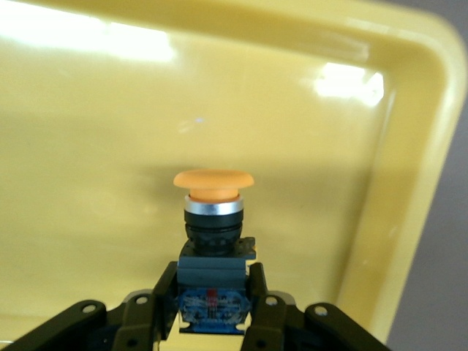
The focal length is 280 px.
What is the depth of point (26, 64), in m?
0.156
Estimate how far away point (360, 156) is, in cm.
18.7
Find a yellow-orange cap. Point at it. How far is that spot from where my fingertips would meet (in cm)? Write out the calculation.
Where the fingertips would meet: pixel (217, 279), depth ≈ 16.4 cm
Yellow-orange cap: pixel (210, 186), depth ≈ 13.5 cm
Forward = object depth − fingertip depth = 13.5 − 16.4 = -2.9 cm
Right of the fingertips ≈ -0.1 cm
Down from the fingertips ≈ -5.5 cm
Total distance = √(forward² + right² + down²) = √((-2.9)² + (-0.1)² + (-5.5)²) = 6.2 cm
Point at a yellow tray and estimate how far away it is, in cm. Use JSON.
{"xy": [330, 99], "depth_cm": 17.6}
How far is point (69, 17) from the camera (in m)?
0.152
